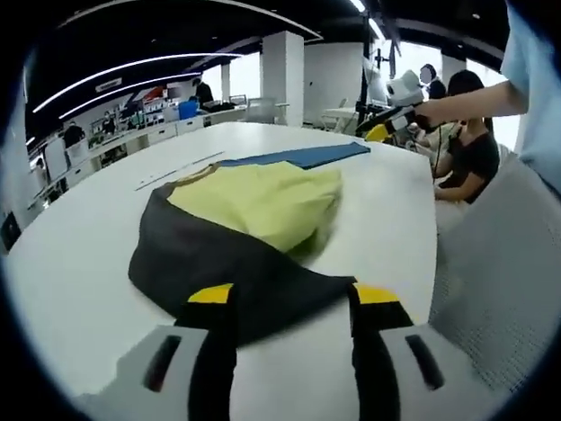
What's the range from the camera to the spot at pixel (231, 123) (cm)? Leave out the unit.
107.0
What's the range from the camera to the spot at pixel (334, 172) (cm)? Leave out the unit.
33.0
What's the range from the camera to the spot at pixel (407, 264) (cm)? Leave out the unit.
17.6
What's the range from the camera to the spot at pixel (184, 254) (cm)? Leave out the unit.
18.7
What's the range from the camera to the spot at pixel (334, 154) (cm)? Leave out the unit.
47.8
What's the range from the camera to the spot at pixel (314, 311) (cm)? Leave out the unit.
14.6
